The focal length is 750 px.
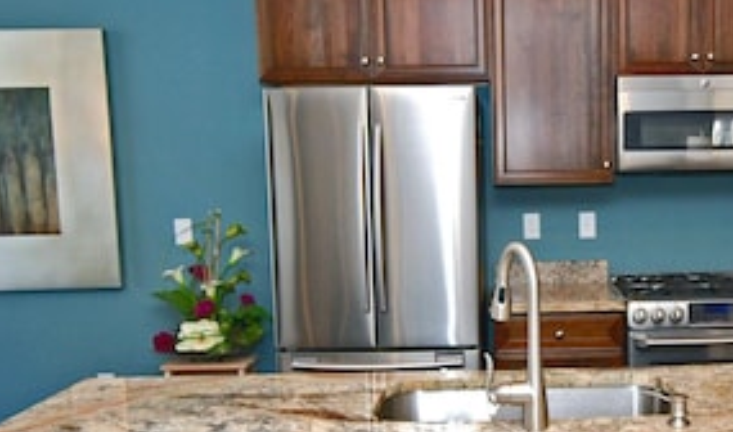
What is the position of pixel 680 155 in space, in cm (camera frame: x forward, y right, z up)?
(297, 133, 26)

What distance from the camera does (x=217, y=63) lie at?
365 cm

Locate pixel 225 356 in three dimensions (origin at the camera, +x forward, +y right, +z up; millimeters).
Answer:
(3330, -566, -590)

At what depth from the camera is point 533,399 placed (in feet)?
4.70

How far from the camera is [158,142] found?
147 inches

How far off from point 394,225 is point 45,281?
179cm

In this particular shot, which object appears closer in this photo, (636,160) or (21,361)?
(636,160)

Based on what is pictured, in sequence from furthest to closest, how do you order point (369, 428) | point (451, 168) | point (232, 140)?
point (232, 140) → point (451, 168) → point (369, 428)

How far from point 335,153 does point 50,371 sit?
1875 mm

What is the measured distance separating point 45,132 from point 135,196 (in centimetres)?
48

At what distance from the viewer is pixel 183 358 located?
339 centimetres

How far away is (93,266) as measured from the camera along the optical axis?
3.77 meters

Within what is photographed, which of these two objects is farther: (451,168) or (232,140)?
(232,140)

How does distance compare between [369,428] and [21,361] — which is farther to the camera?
[21,361]

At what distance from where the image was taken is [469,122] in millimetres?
2927

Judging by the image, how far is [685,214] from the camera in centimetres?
336

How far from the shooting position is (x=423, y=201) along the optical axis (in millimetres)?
2977

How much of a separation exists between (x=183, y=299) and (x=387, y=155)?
1114mm

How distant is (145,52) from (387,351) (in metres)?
1.81

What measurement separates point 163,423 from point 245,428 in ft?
0.64

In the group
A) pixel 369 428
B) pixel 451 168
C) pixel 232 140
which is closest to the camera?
pixel 369 428

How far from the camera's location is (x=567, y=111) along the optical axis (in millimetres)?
3093

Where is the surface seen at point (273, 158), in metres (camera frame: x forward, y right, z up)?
(3.06, -0.34, 0.23)
